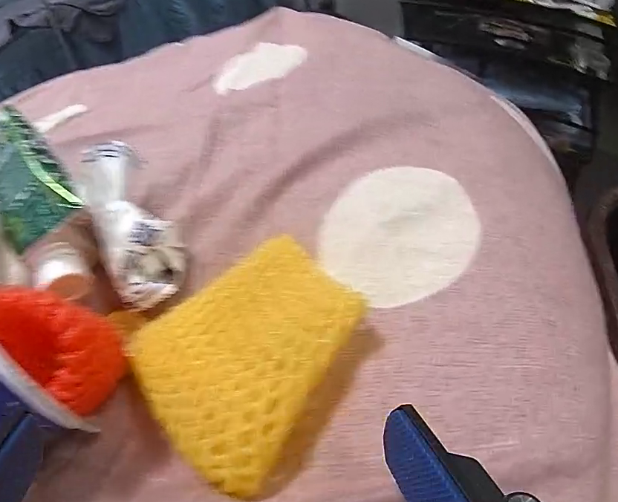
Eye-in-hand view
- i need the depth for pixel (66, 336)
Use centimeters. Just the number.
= 14.7
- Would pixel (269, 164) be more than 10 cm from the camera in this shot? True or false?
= true
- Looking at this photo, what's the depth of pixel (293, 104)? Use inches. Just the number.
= 9.9
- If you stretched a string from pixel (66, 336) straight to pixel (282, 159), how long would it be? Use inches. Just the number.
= 5.2
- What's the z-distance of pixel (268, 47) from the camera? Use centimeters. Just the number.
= 30.8
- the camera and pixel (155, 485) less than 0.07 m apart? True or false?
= false
